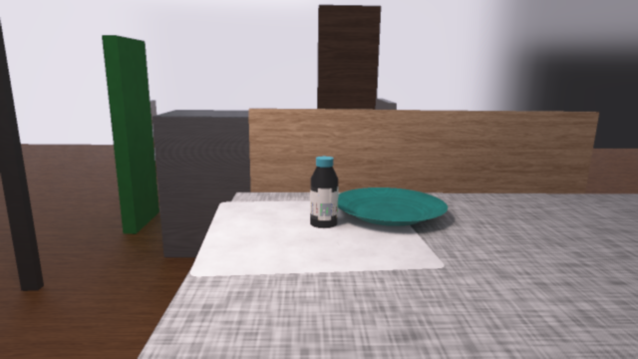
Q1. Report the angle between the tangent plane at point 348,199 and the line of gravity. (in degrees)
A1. 63

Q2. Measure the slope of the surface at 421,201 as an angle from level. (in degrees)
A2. 26

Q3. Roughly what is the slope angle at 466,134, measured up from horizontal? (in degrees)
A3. 90

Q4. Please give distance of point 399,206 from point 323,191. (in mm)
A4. 202

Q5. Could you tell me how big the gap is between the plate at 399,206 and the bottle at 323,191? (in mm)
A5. 6

